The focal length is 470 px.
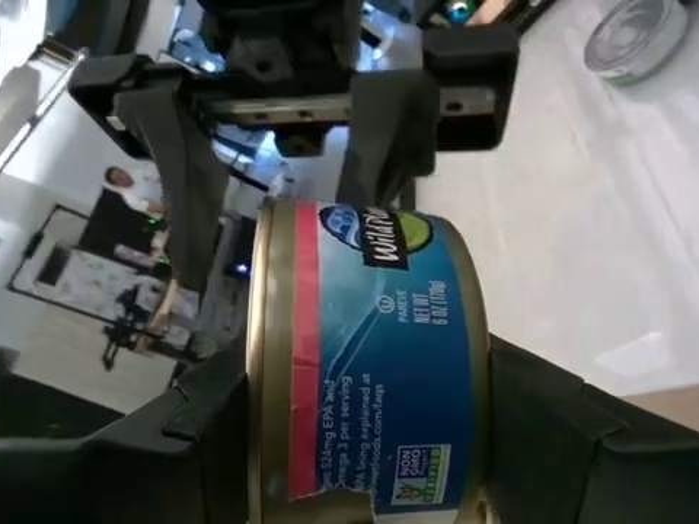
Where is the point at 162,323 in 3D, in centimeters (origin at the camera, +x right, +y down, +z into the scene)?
(-144.1, 47.5, 351.2)

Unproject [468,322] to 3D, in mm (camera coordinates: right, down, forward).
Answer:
(22, 11, 88)

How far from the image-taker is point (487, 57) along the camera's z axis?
0.564ft

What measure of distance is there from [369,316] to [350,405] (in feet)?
0.05

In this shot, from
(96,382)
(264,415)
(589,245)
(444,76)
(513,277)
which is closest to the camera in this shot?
(264,415)

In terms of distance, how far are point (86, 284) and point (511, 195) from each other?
3578mm

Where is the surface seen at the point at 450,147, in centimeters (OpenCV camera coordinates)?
(4.5, -5.2, 21.7)

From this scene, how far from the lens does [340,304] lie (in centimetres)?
8.4

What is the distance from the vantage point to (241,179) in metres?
4.62

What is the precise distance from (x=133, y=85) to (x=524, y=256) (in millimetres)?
447

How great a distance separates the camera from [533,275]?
51.1 cm

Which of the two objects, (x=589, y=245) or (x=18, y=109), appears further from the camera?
(x=18, y=109)

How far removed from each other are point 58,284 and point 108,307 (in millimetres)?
392

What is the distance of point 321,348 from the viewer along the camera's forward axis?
7.9cm

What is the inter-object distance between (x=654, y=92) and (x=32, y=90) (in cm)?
447.5

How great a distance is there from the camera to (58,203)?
3.52 metres

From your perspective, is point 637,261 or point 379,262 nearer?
point 379,262

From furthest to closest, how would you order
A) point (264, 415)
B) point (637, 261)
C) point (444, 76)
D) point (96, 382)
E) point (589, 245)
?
1. point (96, 382)
2. point (589, 245)
3. point (637, 261)
4. point (444, 76)
5. point (264, 415)

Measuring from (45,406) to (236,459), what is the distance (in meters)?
3.92

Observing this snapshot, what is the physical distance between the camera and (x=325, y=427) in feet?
0.25

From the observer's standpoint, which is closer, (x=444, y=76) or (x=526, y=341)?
(x=444, y=76)

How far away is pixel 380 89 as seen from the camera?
0.568 feet

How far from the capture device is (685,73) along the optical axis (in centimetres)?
45.5

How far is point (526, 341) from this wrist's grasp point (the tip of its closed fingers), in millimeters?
419

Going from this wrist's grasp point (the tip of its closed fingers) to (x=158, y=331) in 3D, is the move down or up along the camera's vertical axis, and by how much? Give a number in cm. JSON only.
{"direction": "down", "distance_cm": 50.9}

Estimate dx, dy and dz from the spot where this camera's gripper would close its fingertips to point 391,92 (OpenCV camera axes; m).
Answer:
(0.012, -0.081, 0.062)

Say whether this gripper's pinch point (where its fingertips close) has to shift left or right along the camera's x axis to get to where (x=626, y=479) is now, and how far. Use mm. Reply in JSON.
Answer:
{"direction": "right", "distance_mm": 29}
